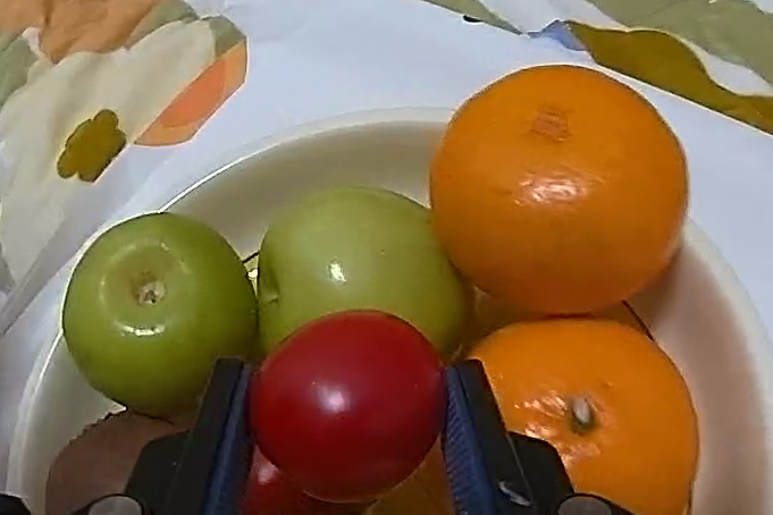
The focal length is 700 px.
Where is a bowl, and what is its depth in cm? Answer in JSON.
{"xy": [702, 317], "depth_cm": 15.1}
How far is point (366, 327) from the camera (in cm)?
11.2
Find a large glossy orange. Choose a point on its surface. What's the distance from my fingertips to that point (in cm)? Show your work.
Where the fingertips would meet: pixel (345, 396), depth ≈ 12.9 cm
Large glossy orange: pixel (556, 178), depth ≈ 13.3 cm
Ahead = object depth − fingertip depth = 13.3 − 12.9 = 0.4 cm
Right of the fingertips ≈ 4.2 cm
Down from the fingertips ≈ -4.2 cm
Total distance = √(ahead² + right² + down²) = √(0.4² + 4.2² + (-4.2)²) = 6.0 cm
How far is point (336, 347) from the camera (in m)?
0.108
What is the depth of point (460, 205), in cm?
14.6
